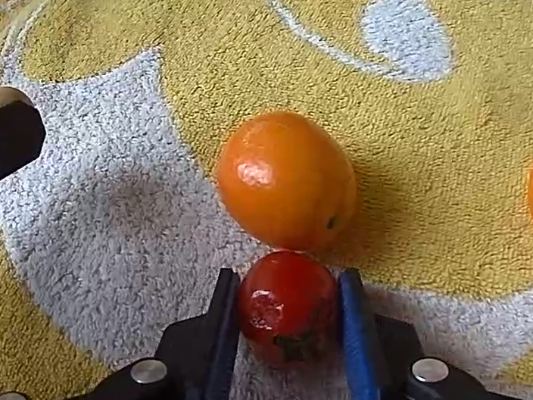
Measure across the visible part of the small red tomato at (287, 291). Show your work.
Real size ≈ 2.9 cm
Edges: (287, 251), (287, 365)
Size in the image = 365 - 251 = 114 px
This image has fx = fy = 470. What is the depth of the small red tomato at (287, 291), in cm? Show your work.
Distance = focal length * real size / size in the image = 470 * 2.9 / 114 = 12.0 cm
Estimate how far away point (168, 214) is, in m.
0.153
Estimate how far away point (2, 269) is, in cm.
14.6
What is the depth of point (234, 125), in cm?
17.4
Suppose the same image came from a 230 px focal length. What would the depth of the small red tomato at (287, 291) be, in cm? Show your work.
Distance = focal length * real size / size in the image = 230 * 2.9 / 114 = 5.9 cm
